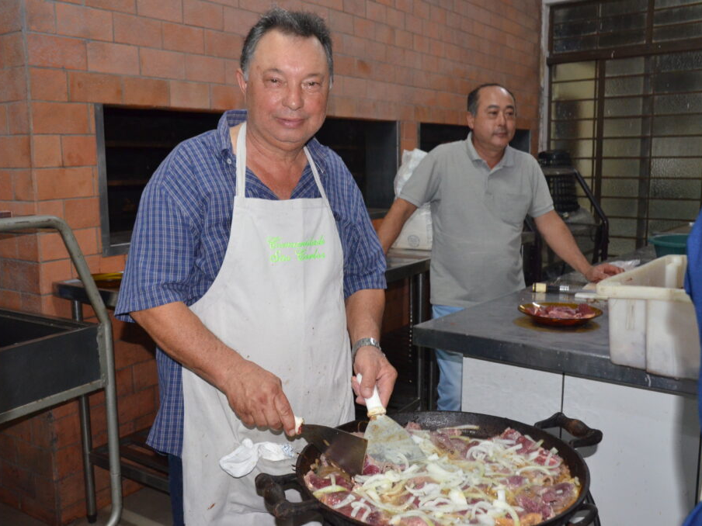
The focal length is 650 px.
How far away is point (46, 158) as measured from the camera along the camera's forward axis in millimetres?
2664

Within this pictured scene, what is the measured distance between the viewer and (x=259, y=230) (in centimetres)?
177

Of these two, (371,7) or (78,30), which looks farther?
(371,7)

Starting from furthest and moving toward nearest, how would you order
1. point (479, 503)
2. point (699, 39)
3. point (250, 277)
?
1. point (699, 39)
2. point (250, 277)
3. point (479, 503)

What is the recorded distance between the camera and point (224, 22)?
3.36 metres

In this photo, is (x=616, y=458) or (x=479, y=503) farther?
(x=616, y=458)

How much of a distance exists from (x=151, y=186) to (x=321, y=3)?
2724mm

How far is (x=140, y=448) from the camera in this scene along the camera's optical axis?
2906 millimetres

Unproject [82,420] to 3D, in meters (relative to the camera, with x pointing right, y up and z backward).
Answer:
(-1.15, -0.67, -2.78)

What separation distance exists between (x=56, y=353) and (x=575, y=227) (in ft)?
14.2

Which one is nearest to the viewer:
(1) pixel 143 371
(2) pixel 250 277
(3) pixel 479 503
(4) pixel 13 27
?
(3) pixel 479 503

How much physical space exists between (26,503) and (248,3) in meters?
2.70

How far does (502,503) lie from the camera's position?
138 centimetres

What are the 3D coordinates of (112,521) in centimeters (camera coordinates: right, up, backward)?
(-92, -100, -250)

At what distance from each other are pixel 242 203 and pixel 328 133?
2.89 metres

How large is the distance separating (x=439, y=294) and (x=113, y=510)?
1.83m

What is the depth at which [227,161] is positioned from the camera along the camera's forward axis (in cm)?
181

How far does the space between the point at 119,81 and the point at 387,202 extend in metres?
2.43

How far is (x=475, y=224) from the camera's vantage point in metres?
3.34

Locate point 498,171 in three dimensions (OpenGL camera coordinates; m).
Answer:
(0.76, 0.47, -3.39)

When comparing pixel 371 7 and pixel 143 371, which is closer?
pixel 143 371

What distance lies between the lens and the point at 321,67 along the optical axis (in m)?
1.81

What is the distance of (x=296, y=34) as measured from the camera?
5.81 ft
